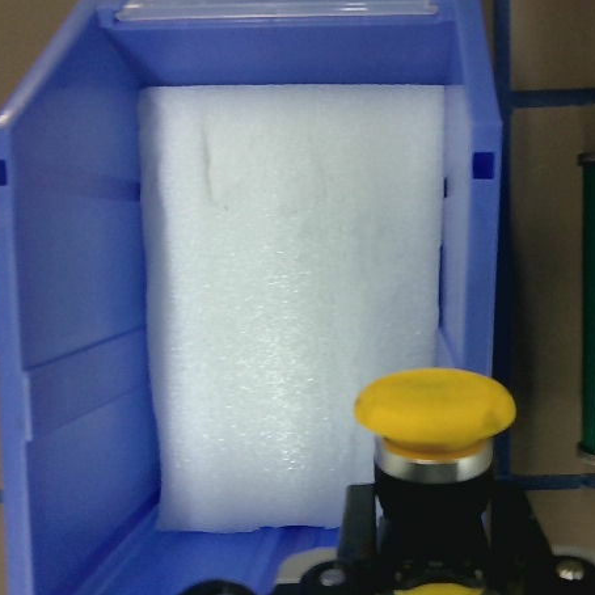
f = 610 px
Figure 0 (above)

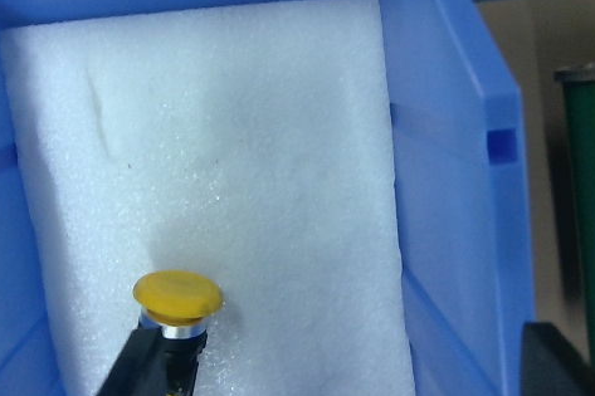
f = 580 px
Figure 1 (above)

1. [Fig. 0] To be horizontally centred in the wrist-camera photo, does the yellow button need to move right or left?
left
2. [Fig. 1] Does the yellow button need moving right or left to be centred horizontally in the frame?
right
